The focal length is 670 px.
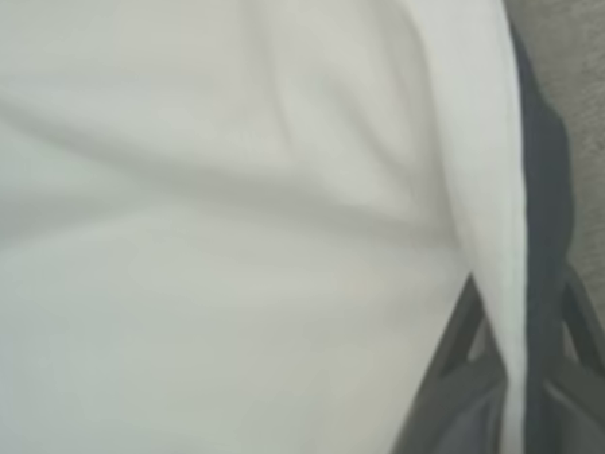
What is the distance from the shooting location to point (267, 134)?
139 millimetres

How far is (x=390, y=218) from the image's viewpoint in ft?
0.400

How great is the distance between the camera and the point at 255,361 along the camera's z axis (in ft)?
0.448

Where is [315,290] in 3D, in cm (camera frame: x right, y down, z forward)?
(0.3, 1.2, 13.2)

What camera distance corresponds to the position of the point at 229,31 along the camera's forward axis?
0.149m

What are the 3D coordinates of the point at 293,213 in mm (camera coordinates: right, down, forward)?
(-1, -3, 136)

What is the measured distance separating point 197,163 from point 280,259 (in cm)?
2.8

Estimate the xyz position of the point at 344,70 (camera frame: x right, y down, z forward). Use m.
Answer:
(0.008, -0.030, 0.130)

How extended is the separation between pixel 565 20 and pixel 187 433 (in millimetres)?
107

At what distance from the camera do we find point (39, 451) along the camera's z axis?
162 mm

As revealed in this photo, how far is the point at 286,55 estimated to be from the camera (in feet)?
0.455

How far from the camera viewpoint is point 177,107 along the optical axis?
0.152 m

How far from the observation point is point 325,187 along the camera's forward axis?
0.431 ft

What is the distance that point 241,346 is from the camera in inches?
5.49

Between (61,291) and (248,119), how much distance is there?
58 millimetres
